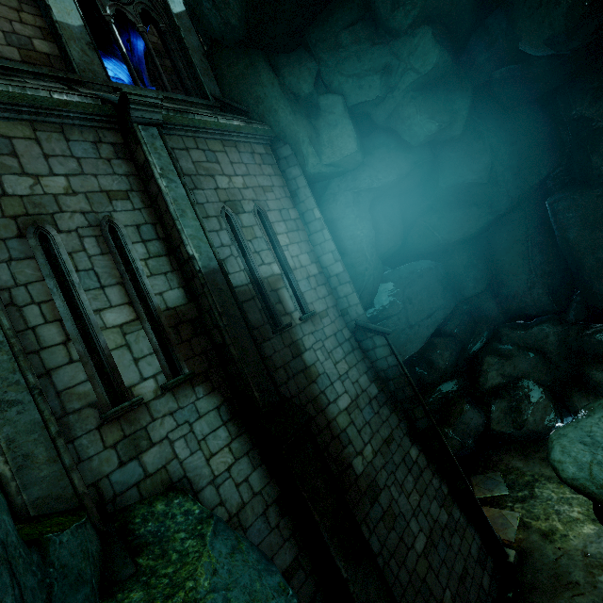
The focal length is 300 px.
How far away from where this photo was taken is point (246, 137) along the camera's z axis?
26.1ft

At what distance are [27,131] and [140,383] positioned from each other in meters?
4.46

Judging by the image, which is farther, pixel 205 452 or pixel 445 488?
pixel 445 488

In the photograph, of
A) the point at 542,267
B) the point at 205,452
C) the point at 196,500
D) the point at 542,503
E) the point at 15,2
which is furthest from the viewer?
the point at 542,267

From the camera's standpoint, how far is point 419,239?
44.5 feet

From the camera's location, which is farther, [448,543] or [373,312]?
[373,312]

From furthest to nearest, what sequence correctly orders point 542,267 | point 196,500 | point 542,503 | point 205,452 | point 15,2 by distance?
1. point 542,267
2. point 542,503
3. point 15,2
4. point 205,452
5. point 196,500

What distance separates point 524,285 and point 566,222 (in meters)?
2.74

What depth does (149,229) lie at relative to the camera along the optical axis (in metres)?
5.66

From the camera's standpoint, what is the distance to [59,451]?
11.8ft

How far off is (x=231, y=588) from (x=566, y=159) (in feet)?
52.9

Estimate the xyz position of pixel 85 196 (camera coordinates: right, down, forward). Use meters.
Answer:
(-3.68, -1.79, 5.13)

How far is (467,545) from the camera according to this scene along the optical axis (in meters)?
7.90

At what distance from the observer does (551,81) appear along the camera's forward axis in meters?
9.29

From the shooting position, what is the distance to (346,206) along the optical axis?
31.2ft

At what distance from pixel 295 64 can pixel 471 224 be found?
29.5 feet

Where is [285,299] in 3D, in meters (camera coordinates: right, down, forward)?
(-0.40, -0.06, 7.31)

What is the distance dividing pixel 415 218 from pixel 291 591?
496 inches

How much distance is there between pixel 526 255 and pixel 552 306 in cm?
247

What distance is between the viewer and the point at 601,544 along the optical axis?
787 centimetres

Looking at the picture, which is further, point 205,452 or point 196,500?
point 205,452

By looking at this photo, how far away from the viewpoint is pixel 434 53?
24.6ft

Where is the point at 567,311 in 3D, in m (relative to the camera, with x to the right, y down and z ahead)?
(11.19, 0.42, 12.68)
